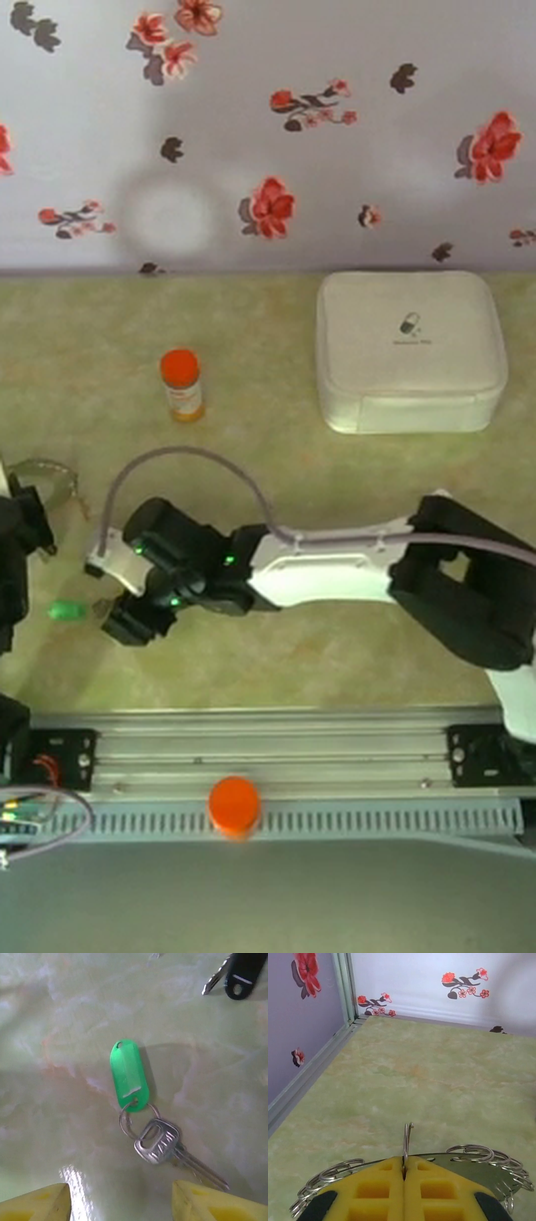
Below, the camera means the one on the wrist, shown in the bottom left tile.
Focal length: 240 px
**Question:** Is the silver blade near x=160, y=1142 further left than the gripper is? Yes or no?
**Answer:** no

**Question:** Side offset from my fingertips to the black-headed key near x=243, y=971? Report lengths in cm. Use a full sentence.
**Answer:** The horizontal offset in the image from the tool tip to the black-headed key near x=243, y=971 is 7.5 cm right.

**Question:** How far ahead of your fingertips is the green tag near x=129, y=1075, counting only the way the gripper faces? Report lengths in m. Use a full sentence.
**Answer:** The along-axis distance from the fingertips to the green tag near x=129, y=1075 works out to 0.069 m.

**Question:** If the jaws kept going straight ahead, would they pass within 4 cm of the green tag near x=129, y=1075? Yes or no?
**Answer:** yes

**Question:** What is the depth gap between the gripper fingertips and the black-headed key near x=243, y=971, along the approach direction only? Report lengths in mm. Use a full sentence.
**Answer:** The forward offset of the black-headed key near x=243, y=971 from the gripper's fingertips along the gripper's pointing direction is 93 mm.

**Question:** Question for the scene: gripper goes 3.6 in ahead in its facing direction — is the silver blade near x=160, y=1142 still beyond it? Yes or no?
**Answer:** no

